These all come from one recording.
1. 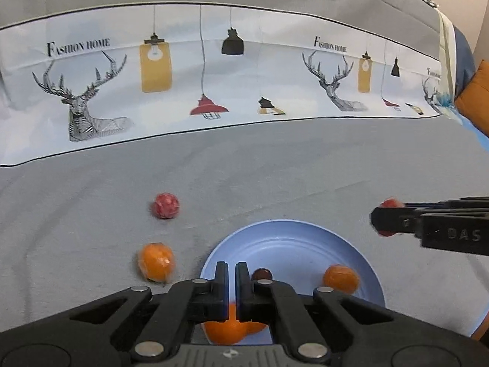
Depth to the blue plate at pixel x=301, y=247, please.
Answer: 0.330 m
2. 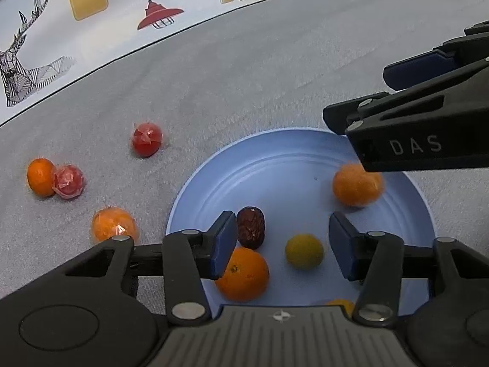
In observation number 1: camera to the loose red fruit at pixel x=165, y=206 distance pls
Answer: 0.334 m
